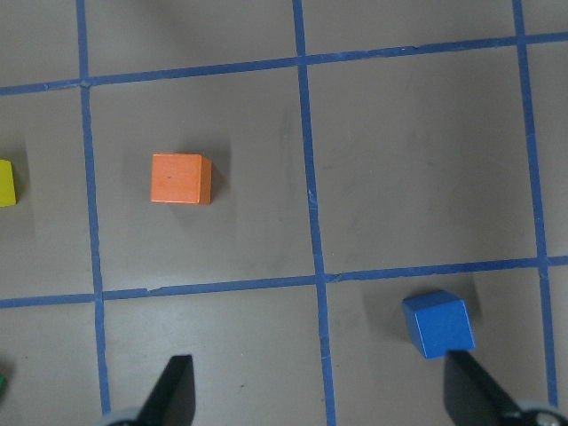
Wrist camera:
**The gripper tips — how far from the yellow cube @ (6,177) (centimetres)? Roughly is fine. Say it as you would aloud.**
Forty-four centimetres.

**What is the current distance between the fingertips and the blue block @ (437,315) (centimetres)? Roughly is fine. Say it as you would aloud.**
Twenty-seven centimetres.

